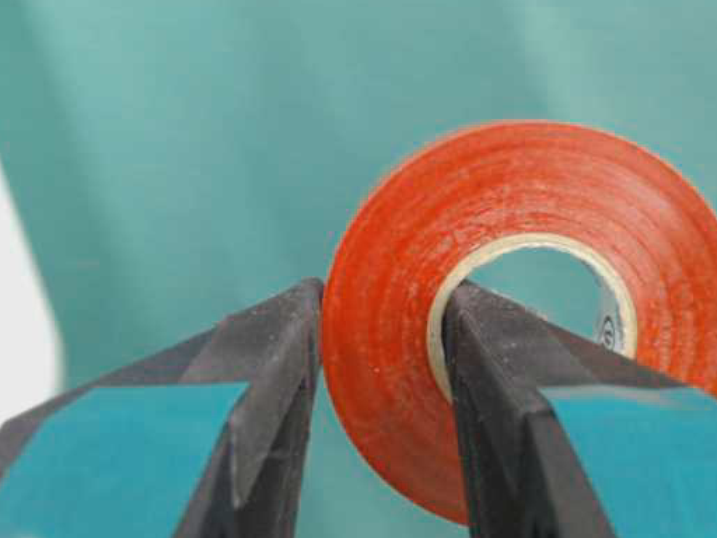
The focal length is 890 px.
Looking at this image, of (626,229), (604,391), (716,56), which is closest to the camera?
(604,391)

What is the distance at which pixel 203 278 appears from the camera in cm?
25.1

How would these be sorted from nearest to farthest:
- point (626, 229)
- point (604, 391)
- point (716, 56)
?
point (604, 391), point (626, 229), point (716, 56)

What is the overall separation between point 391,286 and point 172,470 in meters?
0.068

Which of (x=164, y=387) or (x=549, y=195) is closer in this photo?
(x=164, y=387)

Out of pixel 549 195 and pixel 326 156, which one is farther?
pixel 326 156

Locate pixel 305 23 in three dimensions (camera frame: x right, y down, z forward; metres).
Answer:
(-0.015, -0.069, 0.249)

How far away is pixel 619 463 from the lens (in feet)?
0.260

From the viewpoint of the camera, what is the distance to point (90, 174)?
255 mm

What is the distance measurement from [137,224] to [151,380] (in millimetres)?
155

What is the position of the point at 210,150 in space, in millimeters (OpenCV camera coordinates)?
(-42, -33, 252)

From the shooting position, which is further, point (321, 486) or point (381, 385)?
point (321, 486)

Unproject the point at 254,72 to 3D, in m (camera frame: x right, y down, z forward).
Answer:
(-0.029, -0.055, 0.251)

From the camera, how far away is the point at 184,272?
25.2 cm

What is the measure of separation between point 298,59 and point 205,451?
184 mm

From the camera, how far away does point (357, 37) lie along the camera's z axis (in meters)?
0.248

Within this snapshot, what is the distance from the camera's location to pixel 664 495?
0.075 metres

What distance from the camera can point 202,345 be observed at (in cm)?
12.4

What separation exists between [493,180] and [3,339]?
0.171m

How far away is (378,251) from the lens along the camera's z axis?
0.141m

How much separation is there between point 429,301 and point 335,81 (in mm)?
122

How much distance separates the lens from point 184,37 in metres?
0.253
